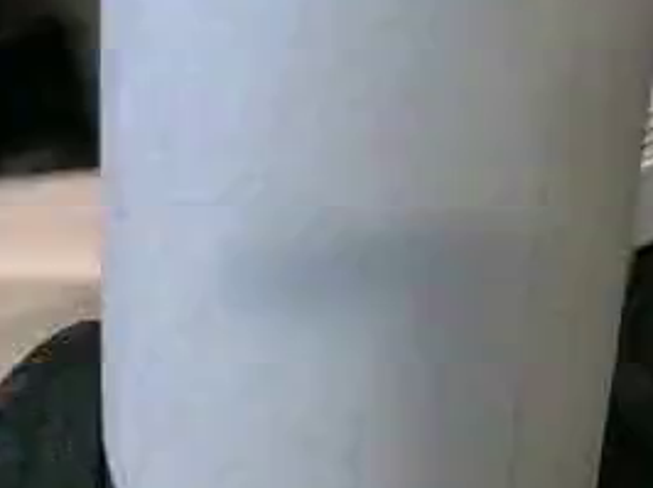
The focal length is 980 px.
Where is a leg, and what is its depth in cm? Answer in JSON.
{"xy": [371, 239], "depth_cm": 5.9}
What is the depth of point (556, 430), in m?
0.066
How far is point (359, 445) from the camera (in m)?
0.063
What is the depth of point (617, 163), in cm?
6.3
